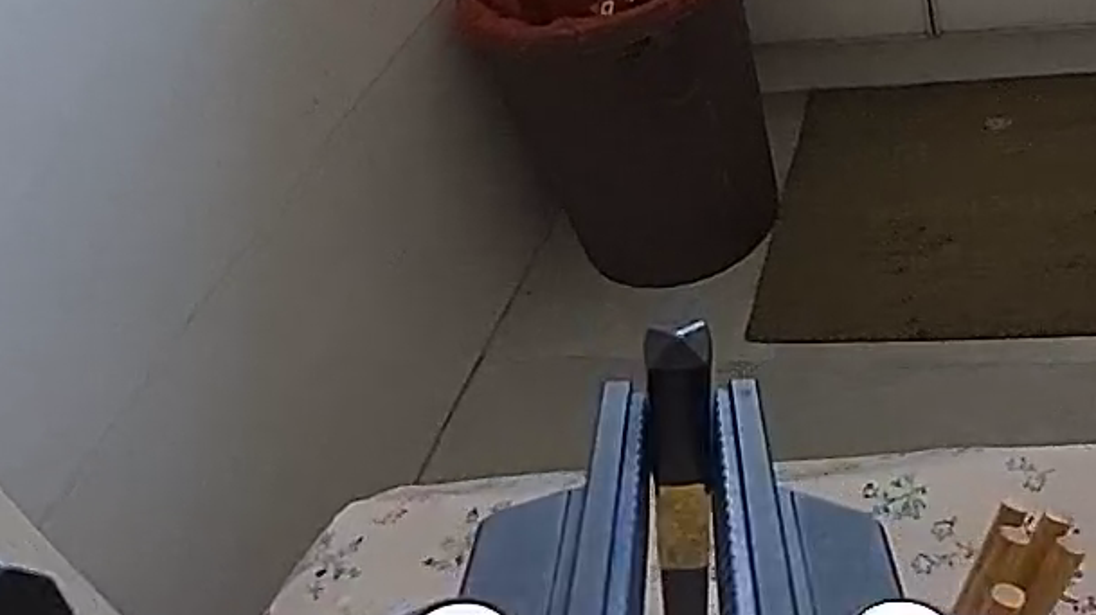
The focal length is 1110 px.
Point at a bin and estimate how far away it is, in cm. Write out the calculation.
Location: (639, 112)
Opposite edges: (505, 114), (759, 80)
Apparent size = sqrt((759 - 505)^2 + (114 - 80)^2) = 256 px
Real size ≈ 22.9 cm
Depth = focal length * real size / apparent size = 1110 * 22.9 / 256 = 99.3 cm
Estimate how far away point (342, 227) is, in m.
0.859
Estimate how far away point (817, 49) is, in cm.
120.7
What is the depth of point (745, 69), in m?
1.005
